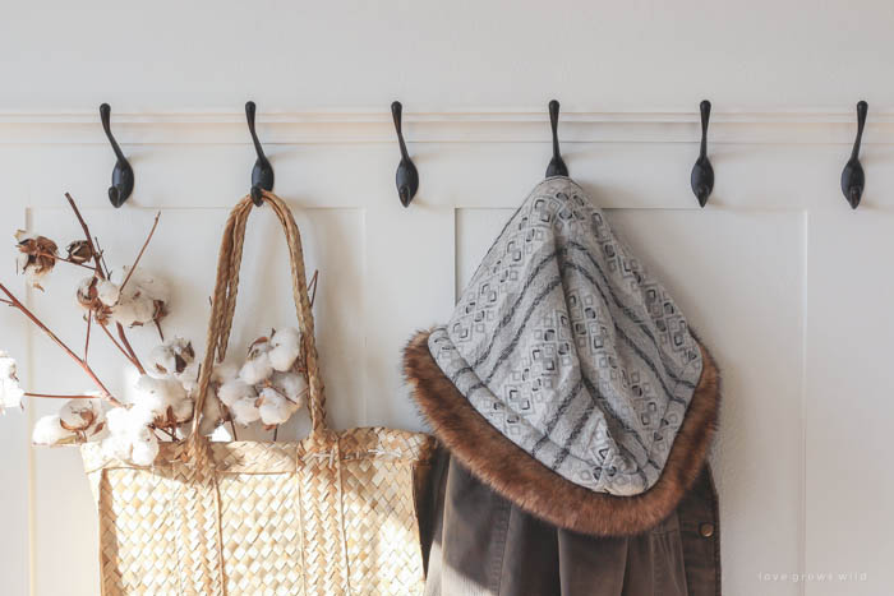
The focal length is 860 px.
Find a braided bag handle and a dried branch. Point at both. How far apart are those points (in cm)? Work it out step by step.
Braided bag handle: at (229, 305), depth ≈ 106.4 cm
Dried branch: at (87, 236), depth ≈ 106.9 cm
Gap across the image ≈ 19.8 cm
Depth gap = 106.9 - 106.4 = 0.5 cm
Distance = sqrt(gap across the image^2 + depth gap^2) = sqrt(19.8^2 + 0.5^2) = 19.8 cm
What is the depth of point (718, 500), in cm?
106.2
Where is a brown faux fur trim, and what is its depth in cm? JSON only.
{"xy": [539, 477], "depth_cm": 92.6}
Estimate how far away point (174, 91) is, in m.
1.10
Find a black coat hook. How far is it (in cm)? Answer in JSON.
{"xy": [853, 163], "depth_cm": 107.5}
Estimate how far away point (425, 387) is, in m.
0.99
